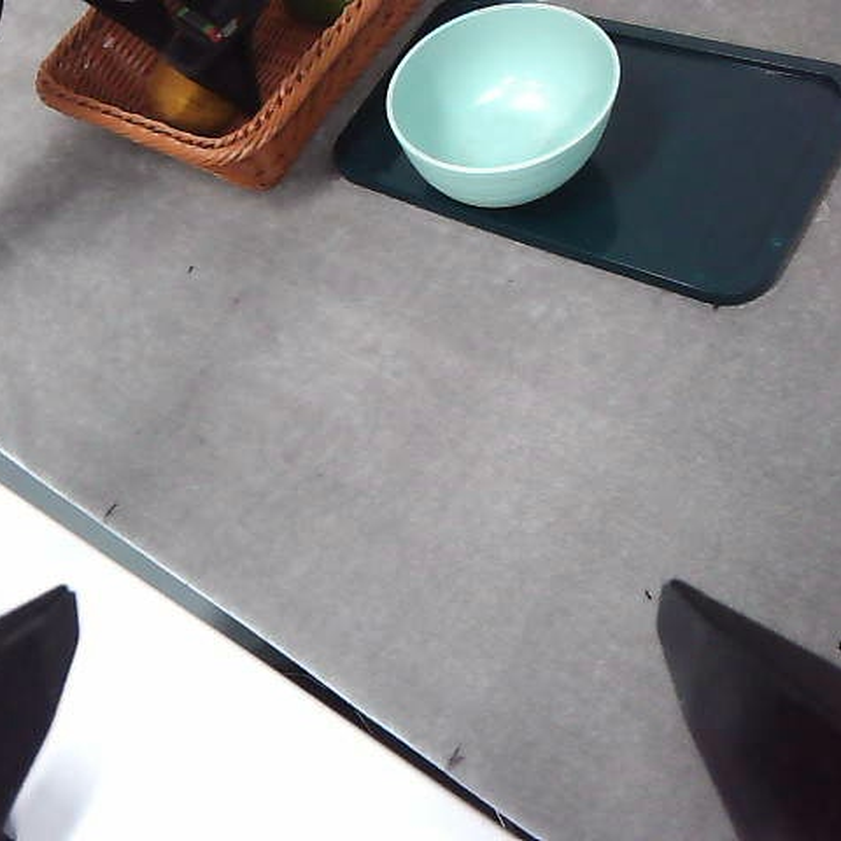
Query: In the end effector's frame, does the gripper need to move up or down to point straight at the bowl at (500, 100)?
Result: Up.
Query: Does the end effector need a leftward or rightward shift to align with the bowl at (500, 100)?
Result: Right.
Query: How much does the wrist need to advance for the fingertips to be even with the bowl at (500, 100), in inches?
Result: 15.7 in.
